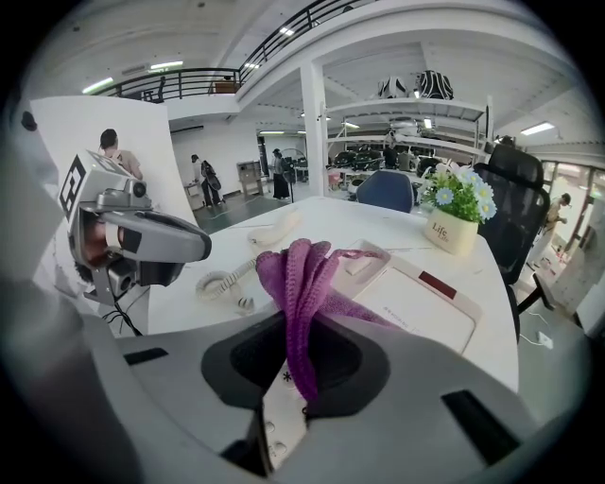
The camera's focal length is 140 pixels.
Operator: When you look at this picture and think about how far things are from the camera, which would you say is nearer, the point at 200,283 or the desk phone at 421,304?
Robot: It's the desk phone at 421,304.
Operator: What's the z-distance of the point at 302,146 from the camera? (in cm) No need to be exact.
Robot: Around 506 centimeters.
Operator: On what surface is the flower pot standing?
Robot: A white tabletop
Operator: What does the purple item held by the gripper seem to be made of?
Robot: It seems to be made of a soft, textured fabric.
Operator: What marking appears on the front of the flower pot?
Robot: The word "Life"
